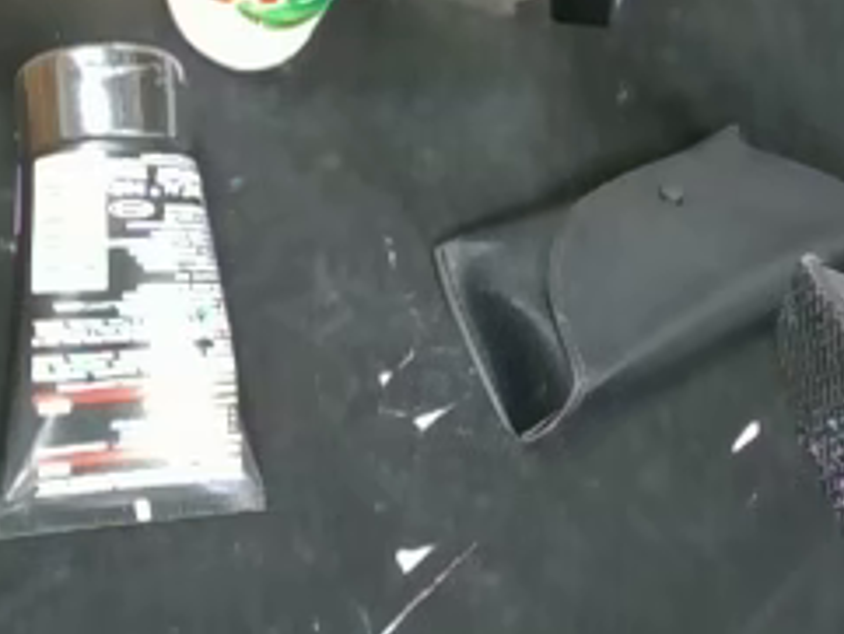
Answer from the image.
### Jaw opening for the black pouch seen at (x=614, y=285)?
0.065 m

### Distance of the black pouch seen at (x=614, y=285) from the lens?
0.372 m

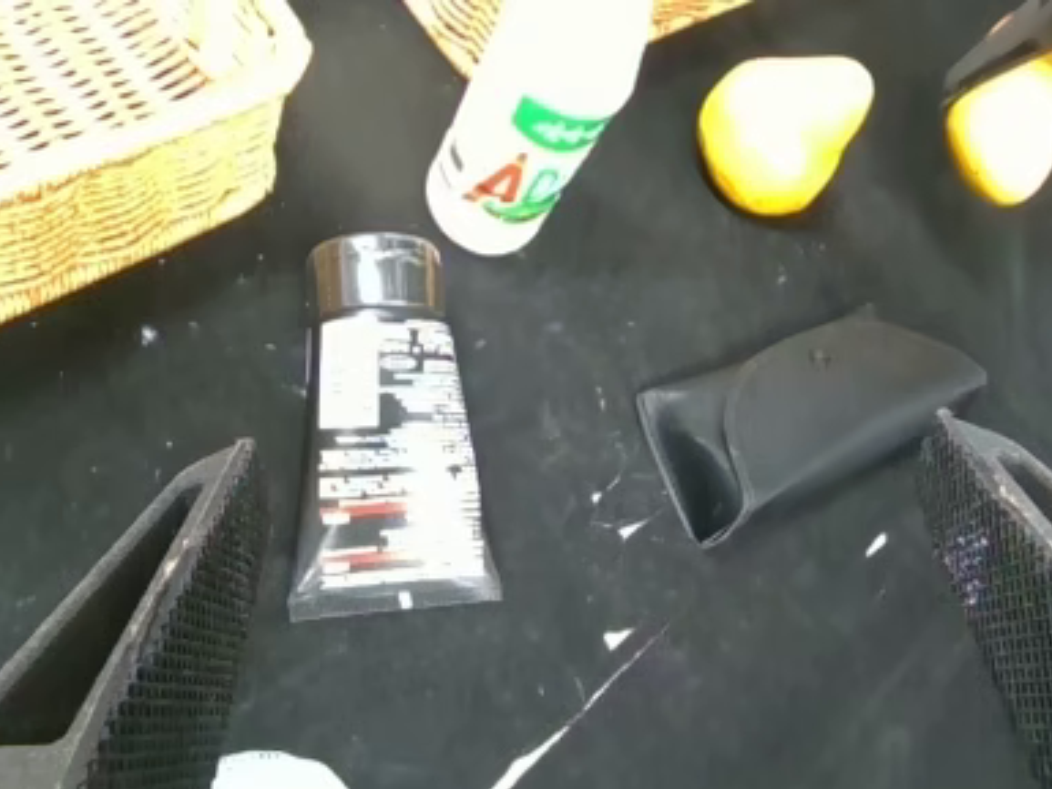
### Distance of the black pouch seen at (x=785, y=421) from the lens?
0.373 m

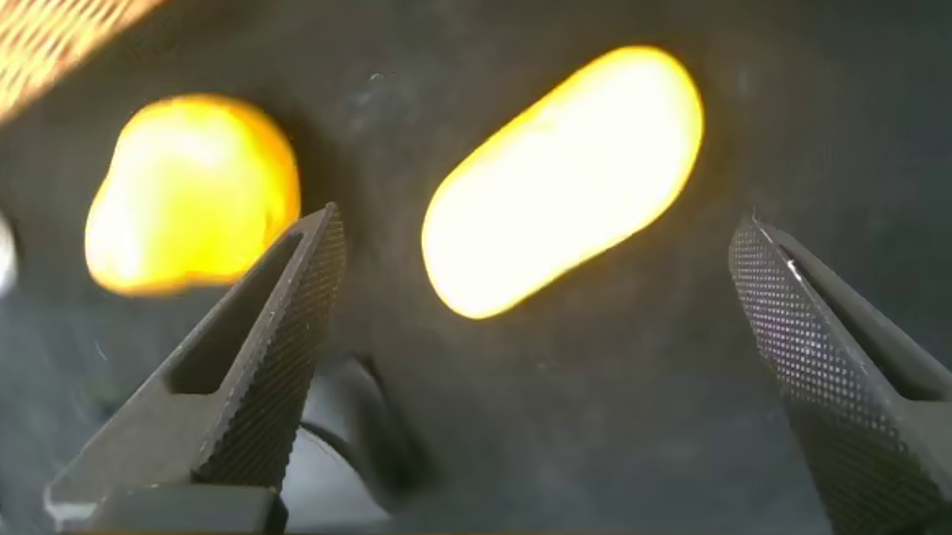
### Distance of the big yellow mango seen at (x=575, y=176) from the lens?
0.175 m

